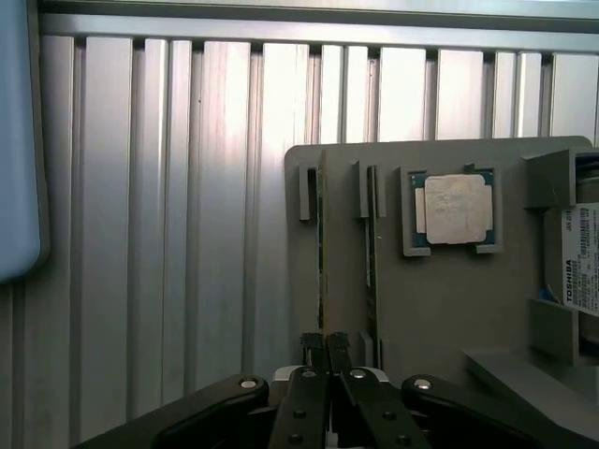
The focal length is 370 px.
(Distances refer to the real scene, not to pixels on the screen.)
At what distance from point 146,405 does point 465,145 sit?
0.920 ft

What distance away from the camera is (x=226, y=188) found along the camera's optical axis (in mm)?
251

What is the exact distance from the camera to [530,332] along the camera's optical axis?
246mm

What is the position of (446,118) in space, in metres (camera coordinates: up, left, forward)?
(0.076, -0.102, 0.251)

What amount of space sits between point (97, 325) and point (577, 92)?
14.47 inches

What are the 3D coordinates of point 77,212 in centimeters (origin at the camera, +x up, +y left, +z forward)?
(1.1, 15.1, 24.9)

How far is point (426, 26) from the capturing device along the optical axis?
0.254 metres

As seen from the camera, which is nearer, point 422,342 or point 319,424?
point 319,424

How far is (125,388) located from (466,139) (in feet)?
0.942

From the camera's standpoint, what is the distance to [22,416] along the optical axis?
25.2 cm

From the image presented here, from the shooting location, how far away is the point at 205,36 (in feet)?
0.818

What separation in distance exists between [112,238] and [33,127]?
0.082 metres

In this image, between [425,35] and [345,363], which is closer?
[345,363]

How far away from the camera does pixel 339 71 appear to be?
0.251 meters

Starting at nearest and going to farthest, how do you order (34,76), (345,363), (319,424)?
(319,424), (345,363), (34,76)

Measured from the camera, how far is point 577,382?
25.0 cm

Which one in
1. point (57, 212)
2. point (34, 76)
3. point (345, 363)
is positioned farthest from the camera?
point (57, 212)

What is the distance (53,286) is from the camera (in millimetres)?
250

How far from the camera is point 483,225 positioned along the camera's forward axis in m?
0.232

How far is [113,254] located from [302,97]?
168 mm

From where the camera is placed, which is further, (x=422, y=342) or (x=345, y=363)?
(x=422, y=342)

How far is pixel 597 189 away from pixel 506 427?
17.4 centimetres

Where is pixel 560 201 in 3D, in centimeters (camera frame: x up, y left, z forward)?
(1.6, -15.4, 21.5)
